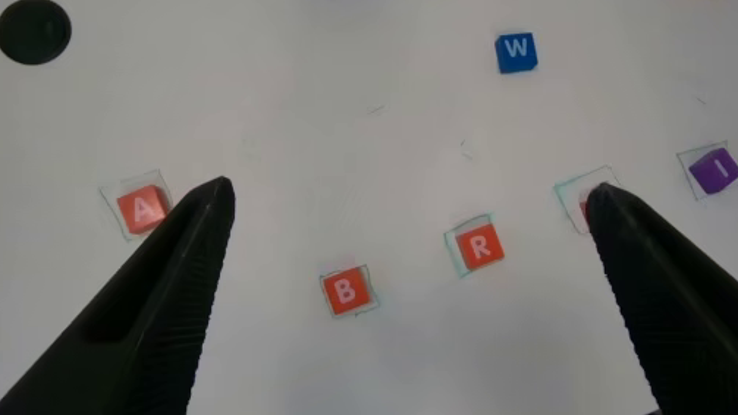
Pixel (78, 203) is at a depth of 37.6 centimeters.
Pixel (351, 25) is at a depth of 41.5 centimeters.
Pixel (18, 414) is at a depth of 6.6 centimeters.
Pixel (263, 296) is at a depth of 37.8 centimeters.
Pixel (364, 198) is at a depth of 39.6 centimeters.
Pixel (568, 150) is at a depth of 41.8 centimeters.
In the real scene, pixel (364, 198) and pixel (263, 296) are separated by 11.4 centimeters, point to point.
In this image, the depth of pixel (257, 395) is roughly 36.8 centimeters.
